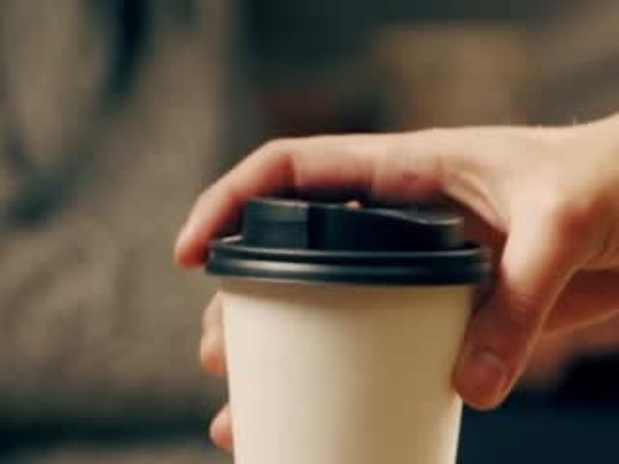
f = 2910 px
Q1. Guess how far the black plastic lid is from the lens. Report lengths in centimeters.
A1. 87.8

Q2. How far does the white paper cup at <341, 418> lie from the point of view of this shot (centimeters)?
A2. 89.6

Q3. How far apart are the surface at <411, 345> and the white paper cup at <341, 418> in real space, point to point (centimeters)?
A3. 3.1

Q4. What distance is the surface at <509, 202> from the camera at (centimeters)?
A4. 97.8

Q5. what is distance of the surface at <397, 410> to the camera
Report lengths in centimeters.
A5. 90.0

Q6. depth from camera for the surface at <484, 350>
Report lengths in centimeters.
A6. 91.7

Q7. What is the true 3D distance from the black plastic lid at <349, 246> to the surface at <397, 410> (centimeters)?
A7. 5.6

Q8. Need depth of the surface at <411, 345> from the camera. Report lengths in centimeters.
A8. 89.4

